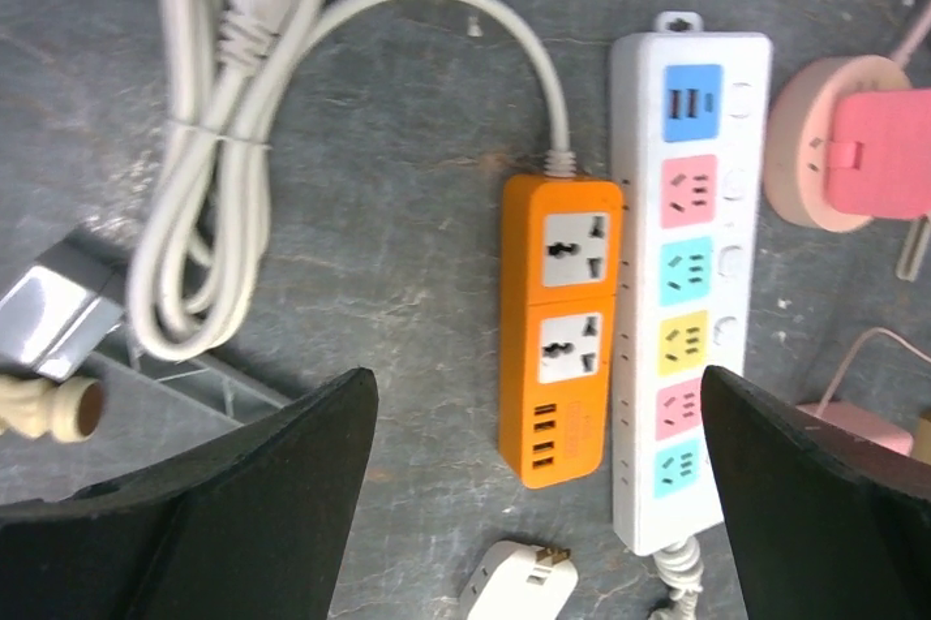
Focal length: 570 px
Of the two objects the small white adapter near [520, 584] and the long white power strip near [690, 73], which is at the smaller distance from the gripper's fingertips?
long white power strip
Right or left — which way should the gripper go to back away from the orange plastic power strip near [563, 212]?
left
For moving the long white power strip near [690, 73] to the orange plastic power strip near [563, 212], state the direction in the image: up or down.
down
